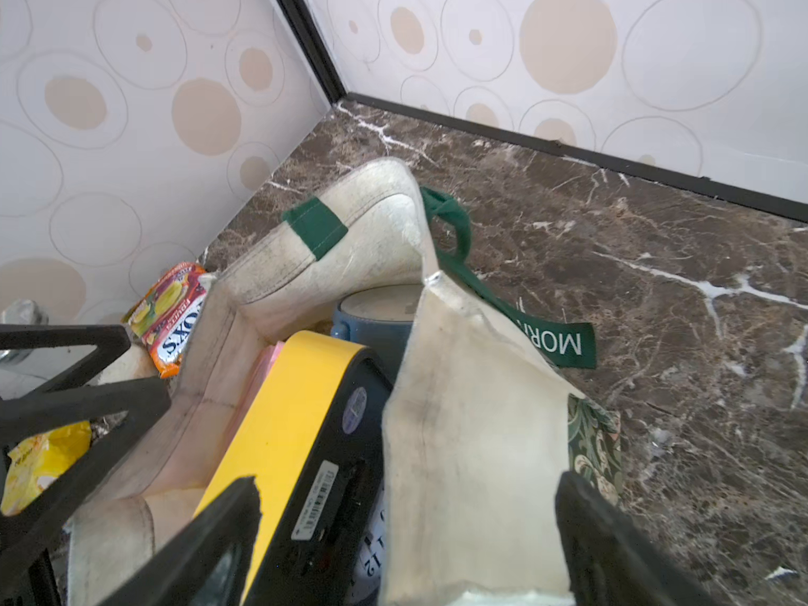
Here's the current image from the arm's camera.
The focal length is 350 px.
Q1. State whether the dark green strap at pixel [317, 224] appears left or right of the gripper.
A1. left

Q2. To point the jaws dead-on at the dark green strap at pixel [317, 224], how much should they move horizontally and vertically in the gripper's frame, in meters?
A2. left 0.059 meters, up 0.021 meters

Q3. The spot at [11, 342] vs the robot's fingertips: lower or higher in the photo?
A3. higher

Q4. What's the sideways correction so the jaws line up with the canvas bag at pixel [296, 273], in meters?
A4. left 0.072 meters

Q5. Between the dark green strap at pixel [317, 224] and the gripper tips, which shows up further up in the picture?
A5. the dark green strap at pixel [317, 224]

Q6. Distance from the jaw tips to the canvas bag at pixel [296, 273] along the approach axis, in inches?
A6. about 5.8 inches

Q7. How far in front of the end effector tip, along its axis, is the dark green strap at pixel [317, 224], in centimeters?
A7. about 16.3 centimeters

